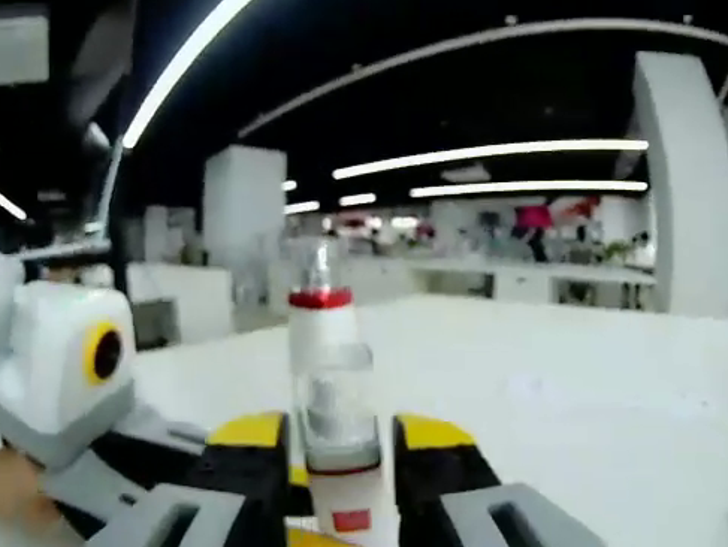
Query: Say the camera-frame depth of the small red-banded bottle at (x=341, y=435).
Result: 0.3 ft
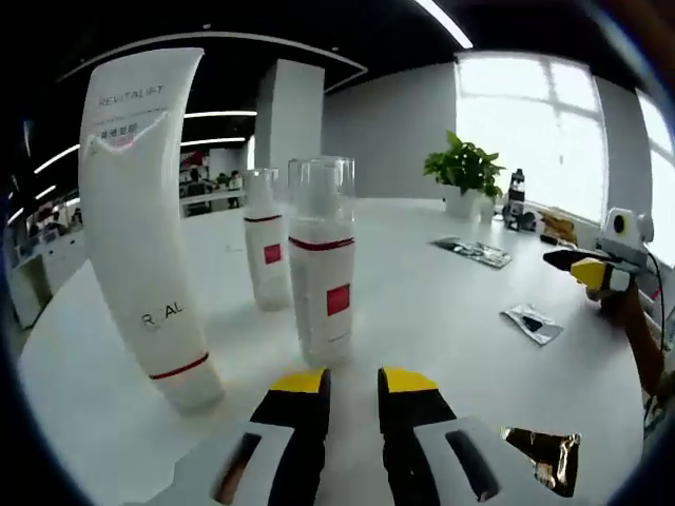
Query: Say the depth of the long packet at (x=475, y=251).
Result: 1.2 ft
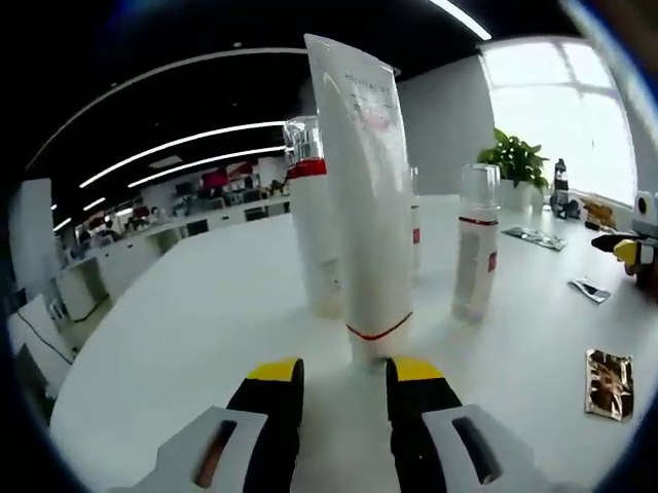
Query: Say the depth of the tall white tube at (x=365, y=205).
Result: 0.3 ft
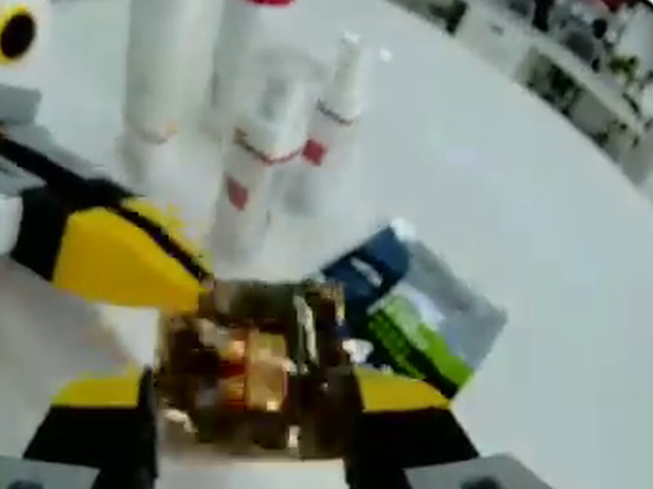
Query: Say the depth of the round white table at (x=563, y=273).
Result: 1.2 ft
